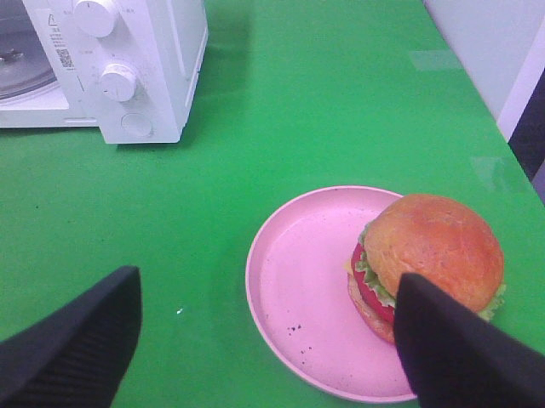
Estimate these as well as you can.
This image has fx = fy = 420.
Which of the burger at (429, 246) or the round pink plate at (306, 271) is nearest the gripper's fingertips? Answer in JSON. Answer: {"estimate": "burger"}
